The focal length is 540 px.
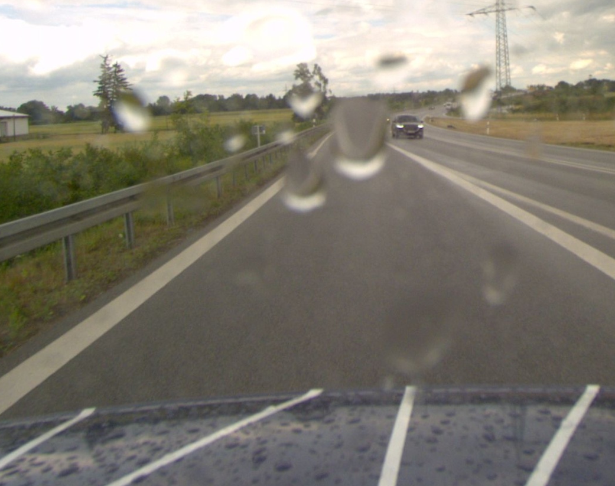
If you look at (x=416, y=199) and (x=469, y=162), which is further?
(x=469, y=162)

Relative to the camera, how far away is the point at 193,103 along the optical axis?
18.9 meters

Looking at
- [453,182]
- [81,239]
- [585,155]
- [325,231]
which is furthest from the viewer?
[585,155]

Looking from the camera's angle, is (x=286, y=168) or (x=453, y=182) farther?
(x=286, y=168)

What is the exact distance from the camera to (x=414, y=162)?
17.1 metres

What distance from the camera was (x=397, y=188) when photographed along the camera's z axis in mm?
11720

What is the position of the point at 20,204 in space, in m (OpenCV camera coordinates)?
(-4.13, -0.67, 9.04)

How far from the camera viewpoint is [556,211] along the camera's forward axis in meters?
8.06

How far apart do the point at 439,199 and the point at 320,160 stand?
32.4 feet

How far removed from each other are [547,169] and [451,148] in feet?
33.6

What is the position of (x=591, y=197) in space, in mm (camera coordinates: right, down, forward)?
(5218, -714, 9194)

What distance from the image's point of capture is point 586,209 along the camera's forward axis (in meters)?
8.11

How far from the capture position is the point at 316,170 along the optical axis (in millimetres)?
16365

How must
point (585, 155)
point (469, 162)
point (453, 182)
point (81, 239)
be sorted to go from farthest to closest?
point (585, 155), point (469, 162), point (453, 182), point (81, 239)

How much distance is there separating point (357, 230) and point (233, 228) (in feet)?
6.66

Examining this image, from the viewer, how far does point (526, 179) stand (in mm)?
12017

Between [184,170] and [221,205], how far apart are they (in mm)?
6313

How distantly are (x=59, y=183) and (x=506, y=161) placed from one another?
12321 mm

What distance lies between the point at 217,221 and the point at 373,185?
4.19m

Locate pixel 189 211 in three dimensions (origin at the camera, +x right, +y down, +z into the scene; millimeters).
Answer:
(-2088, -641, 10807)

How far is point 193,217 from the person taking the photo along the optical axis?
9520 millimetres

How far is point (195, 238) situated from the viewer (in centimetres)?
838
